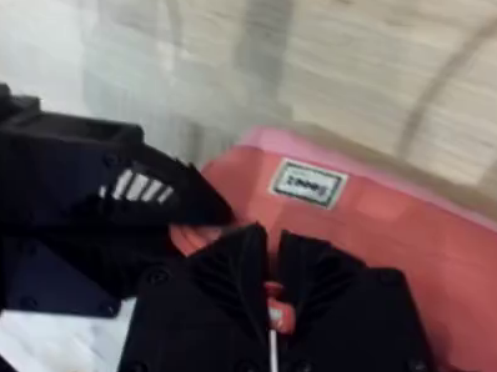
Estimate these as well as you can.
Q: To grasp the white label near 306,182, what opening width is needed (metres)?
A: Best guess: 0.018 metres.
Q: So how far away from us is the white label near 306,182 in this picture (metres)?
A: It's about 0.230 metres away.
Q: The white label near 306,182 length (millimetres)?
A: About 34 millimetres, I think.
